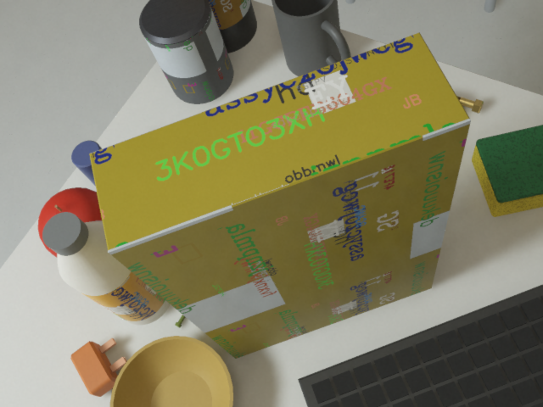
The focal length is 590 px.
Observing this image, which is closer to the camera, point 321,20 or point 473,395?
point 473,395

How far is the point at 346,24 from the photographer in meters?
1.654

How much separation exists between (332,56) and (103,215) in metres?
0.399

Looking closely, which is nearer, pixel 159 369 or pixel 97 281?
pixel 97 281

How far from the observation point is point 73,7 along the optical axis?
6.159 feet

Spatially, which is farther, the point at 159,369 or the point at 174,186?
the point at 159,369

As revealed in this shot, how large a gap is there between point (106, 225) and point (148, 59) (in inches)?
59.89

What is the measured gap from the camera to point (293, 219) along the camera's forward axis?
321 millimetres

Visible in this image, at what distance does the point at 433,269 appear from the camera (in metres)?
0.482

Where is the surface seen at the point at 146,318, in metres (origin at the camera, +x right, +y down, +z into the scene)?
(-0.117, 0.108, 0.551)

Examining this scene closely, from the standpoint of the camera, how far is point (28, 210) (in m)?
1.571

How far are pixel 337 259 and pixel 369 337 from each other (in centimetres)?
15.8

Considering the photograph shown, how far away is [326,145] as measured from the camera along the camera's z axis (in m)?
0.293

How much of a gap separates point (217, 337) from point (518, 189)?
292 millimetres

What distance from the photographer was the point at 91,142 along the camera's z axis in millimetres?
601

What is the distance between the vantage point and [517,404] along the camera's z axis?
0.465 meters

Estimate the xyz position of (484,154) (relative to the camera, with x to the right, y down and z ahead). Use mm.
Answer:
(196, -45, 539)
